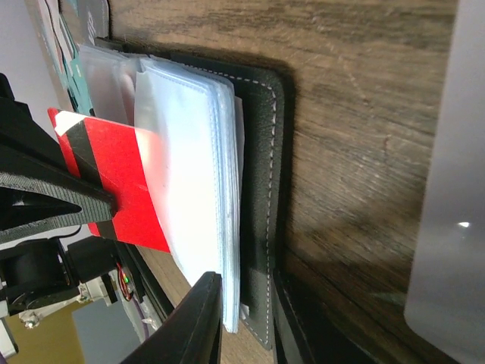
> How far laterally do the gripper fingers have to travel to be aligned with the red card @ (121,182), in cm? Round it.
left: 6 centimetres
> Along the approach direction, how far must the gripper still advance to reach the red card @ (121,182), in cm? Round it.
6 centimetres
